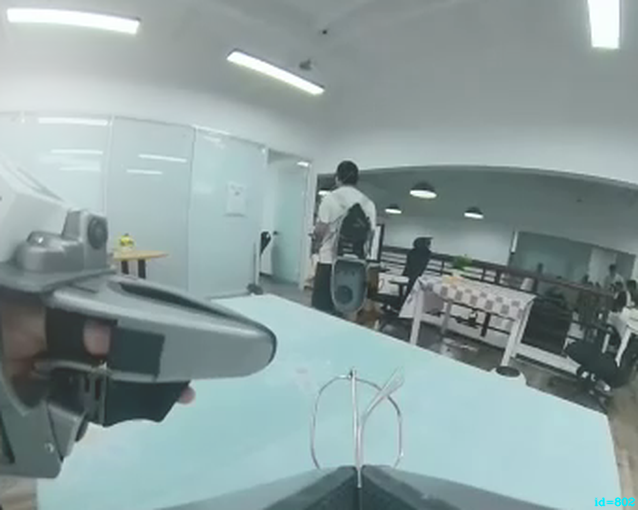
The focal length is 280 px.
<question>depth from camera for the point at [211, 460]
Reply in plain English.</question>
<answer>Around 0.28 meters.</answer>
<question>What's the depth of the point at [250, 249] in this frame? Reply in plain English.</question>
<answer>Approximately 4.37 meters.</answer>
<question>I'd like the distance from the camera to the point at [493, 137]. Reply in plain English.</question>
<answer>That's 2.91 meters.</answer>
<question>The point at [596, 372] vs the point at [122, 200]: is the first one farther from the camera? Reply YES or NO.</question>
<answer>NO.</answer>
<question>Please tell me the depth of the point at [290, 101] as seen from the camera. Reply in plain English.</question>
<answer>Close to 4.49 meters.</answer>
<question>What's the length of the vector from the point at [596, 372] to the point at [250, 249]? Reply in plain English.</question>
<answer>roughly 4.43 meters</answer>
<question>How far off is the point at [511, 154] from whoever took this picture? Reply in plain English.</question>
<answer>The camera is 2.75 meters from the point at [511, 154].</answer>
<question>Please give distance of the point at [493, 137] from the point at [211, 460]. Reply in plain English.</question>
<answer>They're about 3.75 meters apart.</answer>
